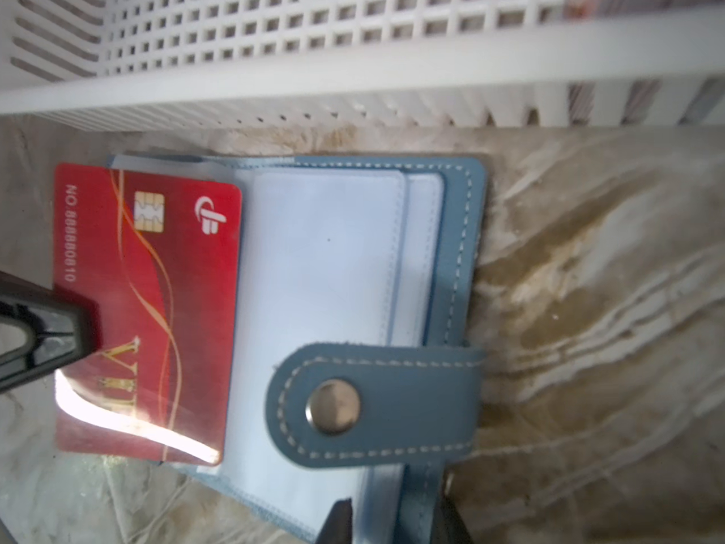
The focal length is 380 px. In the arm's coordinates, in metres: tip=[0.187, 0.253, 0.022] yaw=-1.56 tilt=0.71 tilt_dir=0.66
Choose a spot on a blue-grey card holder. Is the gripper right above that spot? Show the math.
Blue-grey card holder: at (417, 386)
Going straight down, the gripper lands at: (394, 515)
Offset right in the picture: about 0.015 m
Offset up in the picture: about 0.033 m
Picture right, in the arm's axes = (cos(yaw), sin(yaw)) = (cos(-1.56), sin(-1.56)) = (0.011, -1.000)
Picture up, in the arm's axes = (-sin(yaw), cos(yaw)) = (1.000, 0.011)
Move = offset right * picture right + offset up * picture up = 0.015 * (0.011, -1.000) + 0.033 * (1.000, 0.011) = (0.033, -0.015) m
Target = tip + move = (0.187, 0.253) + (0.033, -0.015) = (0.220, 0.238) m
Length of the move = sqrt(0.033^2 + (-0.015)^2) = 0.036 m
Lined up (within 0.02 m)? 0.036 >= 0.02, so no
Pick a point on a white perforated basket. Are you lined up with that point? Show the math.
White perforated basket: at (141, 46)
Going straight down, the gripper lands at: (394, 515)
Offset right in the picture: about -0.112 m
Offset up in the picture: about 0.153 m
Picture right, in the arm's axes = (cos(yaw), sin(yaw)) = (cos(-1.56), sin(-1.56)) = (0.011, -1.000)
Picture up, in the arm's axes = (-sin(yaw), cos(yaw)) = (1.000, 0.011)
Move = offset right * picture right + offset up * picture up = -0.112 * (0.011, -1.000) + 0.153 * (1.000, 0.011) = (0.152, 0.114) m
Target = tip + move = (0.187, 0.253) + (0.152, 0.114) = (0.339, 0.367) m
Length of the move = sqrt(0.152^2 + 0.114^2) = 0.190 m
Lined up (within 0.02 m)? 0.190 >= 0.02, so no
